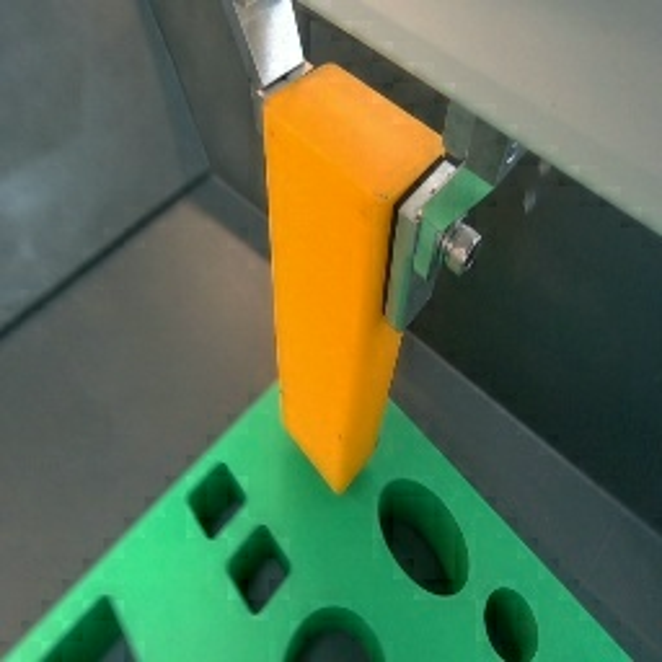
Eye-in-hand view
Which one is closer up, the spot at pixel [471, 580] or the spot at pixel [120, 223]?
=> The spot at pixel [471, 580]
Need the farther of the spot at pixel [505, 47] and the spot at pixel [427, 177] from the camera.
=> The spot at pixel [427, 177]
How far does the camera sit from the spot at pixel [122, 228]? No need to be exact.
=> 40 centimetres
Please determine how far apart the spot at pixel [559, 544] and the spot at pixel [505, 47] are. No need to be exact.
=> 27 centimetres
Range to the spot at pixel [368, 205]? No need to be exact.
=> 11 centimetres
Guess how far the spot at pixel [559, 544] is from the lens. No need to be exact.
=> 27 centimetres
